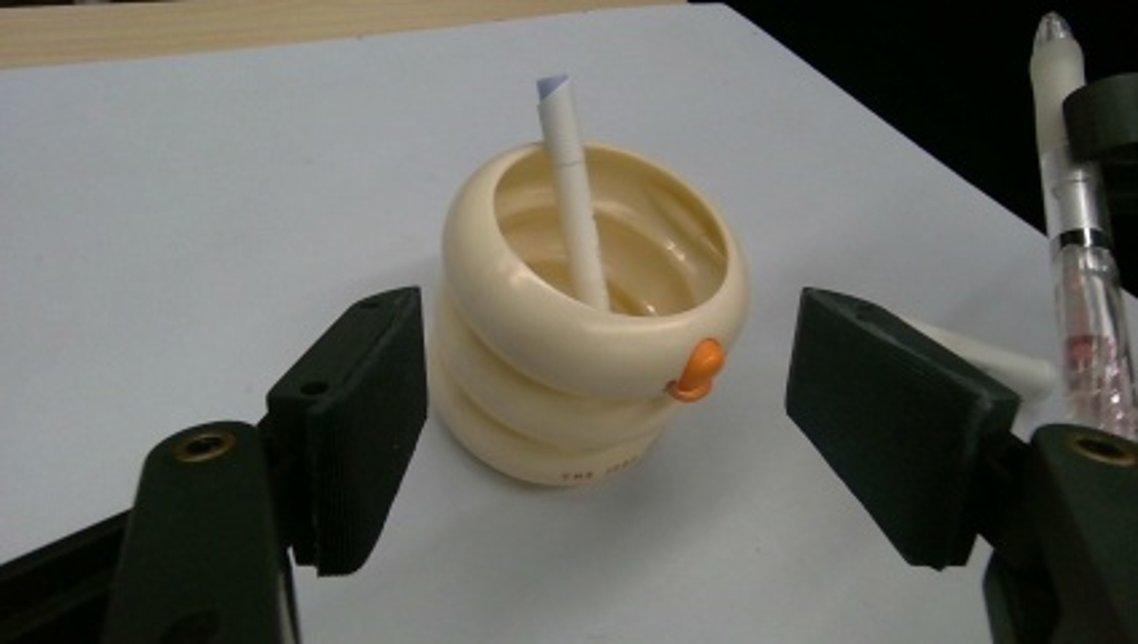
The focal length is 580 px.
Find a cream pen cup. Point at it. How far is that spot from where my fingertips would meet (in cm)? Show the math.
Where the fingertips would meet: pixel (620, 332), depth ≈ 11.2 cm
Cream pen cup: pixel (567, 379), depth ≈ 16.6 cm
Ahead = object depth - fingertip depth = 16.6 - 11.2 = 5.4 cm
Right of the fingertips ≈ -1.0 cm
Down from the fingertips ≈ 1.4 cm
Straight-line distance = sqrt(ahead^2 + right^2 + down^2) = sqrt(5.4^2 + (-1.0)^2 + 1.4^2) = 5.7 cm
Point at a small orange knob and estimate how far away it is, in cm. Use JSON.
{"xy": [688, 387], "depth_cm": 17.2}
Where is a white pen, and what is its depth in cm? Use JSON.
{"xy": [1088, 291], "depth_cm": 13.4}
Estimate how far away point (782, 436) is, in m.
0.276
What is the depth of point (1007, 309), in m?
0.392
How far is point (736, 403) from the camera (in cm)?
28.1
